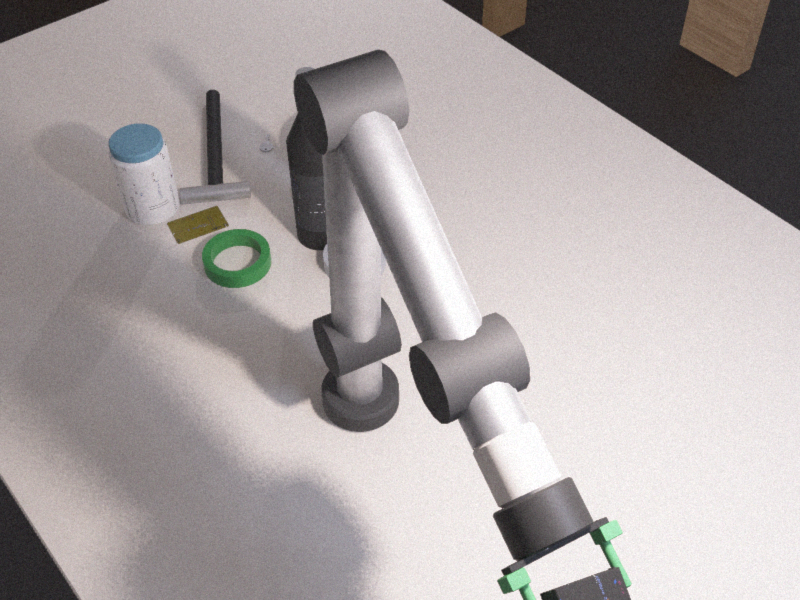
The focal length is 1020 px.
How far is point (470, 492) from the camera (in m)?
1.281
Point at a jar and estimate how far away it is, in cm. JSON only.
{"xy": [143, 173], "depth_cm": 152.7}
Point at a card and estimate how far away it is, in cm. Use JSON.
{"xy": [197, 224], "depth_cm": 160.9}
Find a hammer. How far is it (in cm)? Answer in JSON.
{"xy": [214, 163], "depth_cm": 167.0}
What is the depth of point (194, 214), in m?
1.625
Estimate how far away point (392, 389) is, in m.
1.347
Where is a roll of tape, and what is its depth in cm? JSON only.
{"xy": [238, 275], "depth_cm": 150.3}
